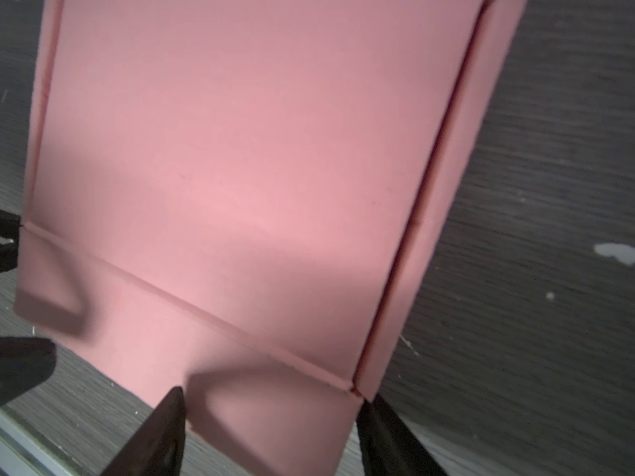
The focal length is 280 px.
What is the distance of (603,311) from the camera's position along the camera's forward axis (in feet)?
0.358

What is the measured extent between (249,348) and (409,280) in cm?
5.0

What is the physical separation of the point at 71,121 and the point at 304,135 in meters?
0.093

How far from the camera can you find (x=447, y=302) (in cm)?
11.7

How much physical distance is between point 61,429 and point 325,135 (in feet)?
0.790

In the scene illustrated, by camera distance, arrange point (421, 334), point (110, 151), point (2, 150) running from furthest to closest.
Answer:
point (2, 150) > point (421, 334) > point (110, 151)

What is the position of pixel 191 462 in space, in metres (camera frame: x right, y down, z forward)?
(-0.068, 0.114, 0.145)

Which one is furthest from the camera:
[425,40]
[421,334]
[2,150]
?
[2,150]

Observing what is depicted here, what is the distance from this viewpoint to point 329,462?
0.275ft

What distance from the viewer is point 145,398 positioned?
3.74 inches

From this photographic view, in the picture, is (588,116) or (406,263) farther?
(588,116)

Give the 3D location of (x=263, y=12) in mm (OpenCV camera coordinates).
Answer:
(-16, -60, 79)

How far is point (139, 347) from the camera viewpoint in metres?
0.094

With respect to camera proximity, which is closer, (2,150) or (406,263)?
(406,263)

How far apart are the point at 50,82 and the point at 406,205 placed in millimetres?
138

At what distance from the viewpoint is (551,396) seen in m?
0.113

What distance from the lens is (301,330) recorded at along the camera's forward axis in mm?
82

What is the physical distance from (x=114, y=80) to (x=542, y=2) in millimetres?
146

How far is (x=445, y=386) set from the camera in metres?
0.119

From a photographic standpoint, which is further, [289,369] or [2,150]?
[2,150]

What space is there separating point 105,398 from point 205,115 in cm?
17.3

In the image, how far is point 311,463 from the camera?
0.084 metres

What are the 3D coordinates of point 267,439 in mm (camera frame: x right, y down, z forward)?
(-16, 58, 86)
